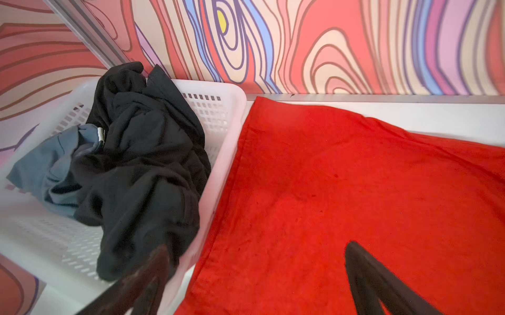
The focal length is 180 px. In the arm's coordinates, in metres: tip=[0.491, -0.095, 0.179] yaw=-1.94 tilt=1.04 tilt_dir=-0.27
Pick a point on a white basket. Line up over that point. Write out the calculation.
White basket: pixel (48, 243)
Where the gripper would land: (271, 267)
Gap right in the image ≈ -0.271 m
Gap up in the image ≈ 0.025 m
Image right, in the arm's axes = (cos(yaw), sin(yaw)) = (cos(-1.94), sin(-1.94)) = (-0.361, -0.933)
Image up, in the arm's axes = (-sin(yaw), cos(yaw)) = (0.933, -0.361)
Move = gap right * image right + gap up * image up = -0.271 * (-0.361, -0.933) + 0.025 * (0.933, -0.361) = (0.121, 0.244) m
Goal = tip + move = (0.491, -0.095) + (0.121, 0.244) = (0.612, 0.149) m
Length of the move = sqrt(0.121^2 + 0.244^2) = 0.272 m
Lined up to begin with (within 0.02 m)? 0.272 >= 0.02, so no
